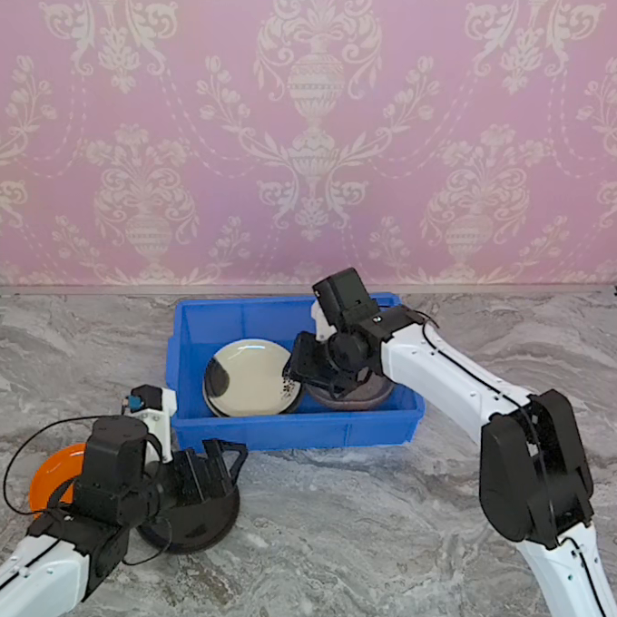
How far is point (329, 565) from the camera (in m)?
0.91
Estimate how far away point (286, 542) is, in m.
0.93
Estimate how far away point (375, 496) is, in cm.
97.8
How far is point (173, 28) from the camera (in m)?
0.91
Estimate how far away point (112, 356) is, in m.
1.15
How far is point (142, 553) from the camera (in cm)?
91.8
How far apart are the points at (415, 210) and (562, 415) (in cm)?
58.4
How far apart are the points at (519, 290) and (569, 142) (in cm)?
30.5
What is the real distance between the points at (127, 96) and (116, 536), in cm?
64.3
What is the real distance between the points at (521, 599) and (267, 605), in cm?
33.2
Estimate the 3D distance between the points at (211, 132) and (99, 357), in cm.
41.7
